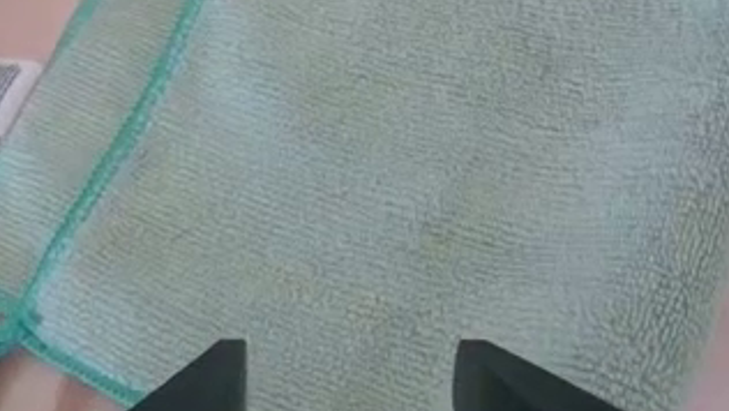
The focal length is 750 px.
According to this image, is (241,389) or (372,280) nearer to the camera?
(241,389)

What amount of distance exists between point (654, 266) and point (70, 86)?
0.541 ft

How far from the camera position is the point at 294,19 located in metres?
0.214

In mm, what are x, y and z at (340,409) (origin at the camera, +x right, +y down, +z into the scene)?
(-6, 48, 173)

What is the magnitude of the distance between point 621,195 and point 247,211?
0.091 metres

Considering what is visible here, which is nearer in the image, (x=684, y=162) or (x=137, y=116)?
(x=684, y=162)

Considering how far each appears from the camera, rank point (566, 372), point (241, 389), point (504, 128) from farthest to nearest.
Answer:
point (504, 128) > point (566, 372) > point (241, 389)

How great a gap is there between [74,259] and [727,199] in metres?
0.162

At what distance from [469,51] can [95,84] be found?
4.21 inches

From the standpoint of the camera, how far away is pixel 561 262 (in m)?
0.180

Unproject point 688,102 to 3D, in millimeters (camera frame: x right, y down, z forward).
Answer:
(77, -24, 190)

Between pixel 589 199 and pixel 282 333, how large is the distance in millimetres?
80

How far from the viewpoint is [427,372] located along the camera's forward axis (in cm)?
17.4

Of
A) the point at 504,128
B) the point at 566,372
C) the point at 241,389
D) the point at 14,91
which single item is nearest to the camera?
the point at 241,389

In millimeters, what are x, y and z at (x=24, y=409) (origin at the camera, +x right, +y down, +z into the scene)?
(-87, 52, 182)

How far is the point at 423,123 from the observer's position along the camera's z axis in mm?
197

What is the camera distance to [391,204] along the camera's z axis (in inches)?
7.48

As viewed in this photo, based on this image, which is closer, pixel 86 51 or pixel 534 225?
pixel 534 225

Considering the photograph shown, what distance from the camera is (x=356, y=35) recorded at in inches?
8.25

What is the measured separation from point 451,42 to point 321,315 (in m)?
0.080

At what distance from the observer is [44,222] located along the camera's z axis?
201 millimetres

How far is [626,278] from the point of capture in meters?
0.177

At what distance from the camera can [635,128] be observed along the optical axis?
0.622 feet
